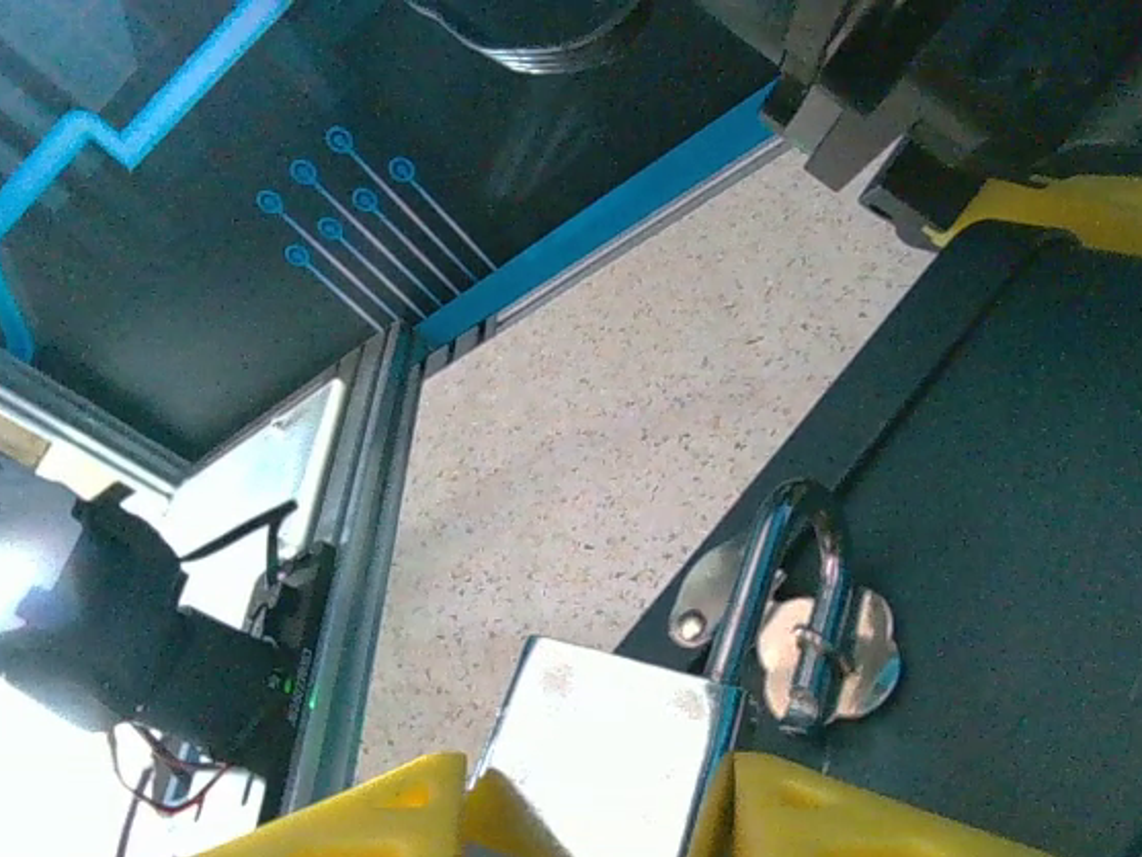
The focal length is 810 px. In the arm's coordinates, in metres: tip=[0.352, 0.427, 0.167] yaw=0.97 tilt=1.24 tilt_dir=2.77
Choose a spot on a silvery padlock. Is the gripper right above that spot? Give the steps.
Silvery padlock: at (603, 784)
Spot straight below the gripper: (607, 798)
Gap right in the image ≈ 0.004 m
Gap up in the image ≈ -0.002 m
Image right, in the arm's axes = (cos(yaw), sin(yaw)) = (cos(0.97), sin(0.97)) = (0.565, 0.825)
Image up, in the arm's axes = (-sin(yaw), cos(yaw)) = (-0.825, 0.565)
Move = gap right × image right + gap up × image up = 0.004 × (0.565, 0.825) + (-0.002) × (-0.825, 0.565) = (0.004, 0.002) m
Target = tip + move = (0.352, 0.427) + (0.004, 0.002) = (0.356, 0.429) m
Length of the move = √(0.004² + 0.002²) = 0.004 m
Lined up (within 0.02 m)? 0.004 < 0.02, so yes
